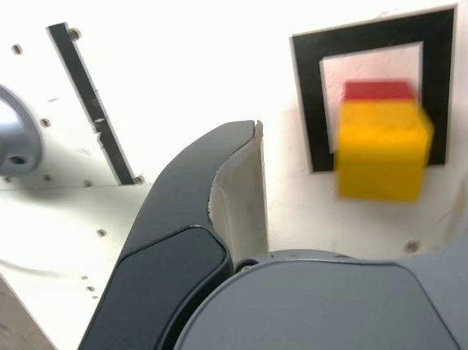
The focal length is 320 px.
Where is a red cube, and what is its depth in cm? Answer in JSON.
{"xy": [378, 90], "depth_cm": 19.4}
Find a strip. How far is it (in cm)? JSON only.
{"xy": [91, 105], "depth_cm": 27.7}
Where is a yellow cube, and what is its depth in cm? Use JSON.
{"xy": [383, 150], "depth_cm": 14.4}
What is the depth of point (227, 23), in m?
0.218
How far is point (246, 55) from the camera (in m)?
0.225
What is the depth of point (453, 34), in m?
0.189
